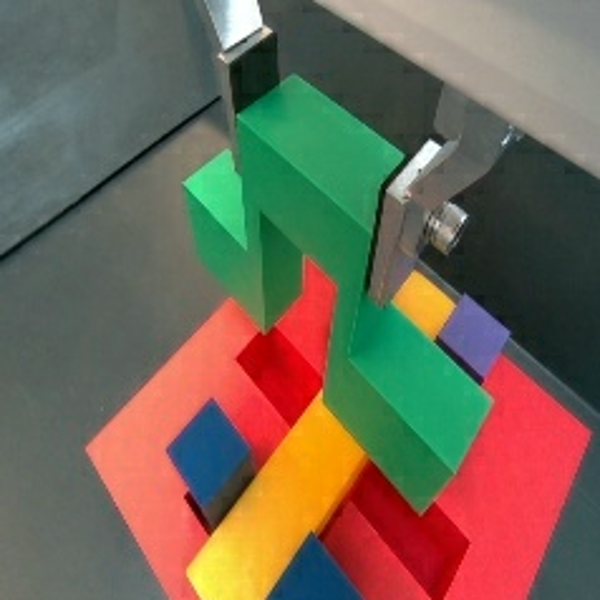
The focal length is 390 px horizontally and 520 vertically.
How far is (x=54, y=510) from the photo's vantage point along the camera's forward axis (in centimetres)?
27.9

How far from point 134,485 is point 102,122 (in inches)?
12.28

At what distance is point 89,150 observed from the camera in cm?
41.0

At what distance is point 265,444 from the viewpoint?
24.8cm

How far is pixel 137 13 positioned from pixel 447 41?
47.0 centimetres

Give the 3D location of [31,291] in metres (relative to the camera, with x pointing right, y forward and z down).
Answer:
(-0.250, 0.360, -0.006)

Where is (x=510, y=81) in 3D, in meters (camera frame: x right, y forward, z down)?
(0.035, 0.064, -0.027)

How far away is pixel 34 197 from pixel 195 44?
22.5 centimetres

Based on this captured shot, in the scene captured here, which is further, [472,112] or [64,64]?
[64,64]

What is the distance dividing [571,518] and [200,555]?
26.0 cm

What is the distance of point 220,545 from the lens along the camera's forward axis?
0.647ft

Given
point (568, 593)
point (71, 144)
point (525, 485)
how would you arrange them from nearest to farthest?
point (525, 485) → point (568, 593) → point (71, 144)

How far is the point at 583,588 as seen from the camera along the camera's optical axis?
0.265 m

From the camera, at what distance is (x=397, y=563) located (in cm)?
22.0

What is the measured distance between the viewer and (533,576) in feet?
0.716

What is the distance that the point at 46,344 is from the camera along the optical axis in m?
0.337

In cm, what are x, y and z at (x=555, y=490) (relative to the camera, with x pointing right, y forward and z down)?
(15.5, 23.8, 8.6)

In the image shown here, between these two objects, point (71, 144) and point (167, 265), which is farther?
point (71, 144)

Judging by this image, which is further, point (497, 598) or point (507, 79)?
point (497, 598)

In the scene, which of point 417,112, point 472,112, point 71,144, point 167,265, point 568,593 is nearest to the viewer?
point 472,112

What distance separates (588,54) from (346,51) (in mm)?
334

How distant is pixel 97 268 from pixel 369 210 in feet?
1.083

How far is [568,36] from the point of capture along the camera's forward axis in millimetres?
56
